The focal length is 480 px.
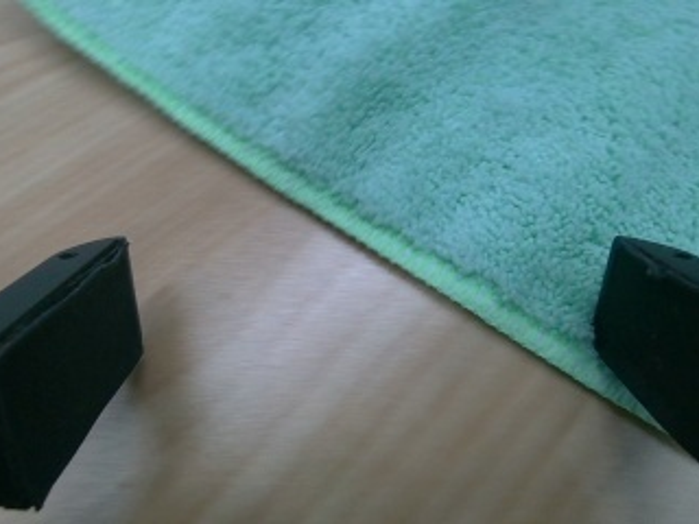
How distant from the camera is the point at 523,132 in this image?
0.105m

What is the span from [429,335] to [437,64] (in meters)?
0.063

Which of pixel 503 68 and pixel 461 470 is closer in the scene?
pixel 461 470

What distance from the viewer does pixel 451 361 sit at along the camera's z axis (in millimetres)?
97

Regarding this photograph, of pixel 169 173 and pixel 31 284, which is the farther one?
pixel 169 173

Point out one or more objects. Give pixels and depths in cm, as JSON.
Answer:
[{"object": "cloth", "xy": [549, 132], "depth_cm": 10.5}]

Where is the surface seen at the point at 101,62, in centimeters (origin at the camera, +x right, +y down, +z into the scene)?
(-6.6, -5.3, 12.3)

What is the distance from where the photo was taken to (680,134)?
106mm

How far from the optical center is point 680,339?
0.071 metres

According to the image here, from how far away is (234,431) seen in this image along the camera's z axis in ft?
0.300

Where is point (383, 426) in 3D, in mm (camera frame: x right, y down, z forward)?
(6, 32, 92)

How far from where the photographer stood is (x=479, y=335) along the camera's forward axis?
0.326ft

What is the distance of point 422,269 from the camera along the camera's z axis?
0.342 feet

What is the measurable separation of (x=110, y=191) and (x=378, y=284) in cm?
6.7

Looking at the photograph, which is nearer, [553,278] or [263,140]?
[553,278]

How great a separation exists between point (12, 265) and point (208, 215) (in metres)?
0.045

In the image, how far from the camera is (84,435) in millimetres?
70

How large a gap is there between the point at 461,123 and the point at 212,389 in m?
0.078
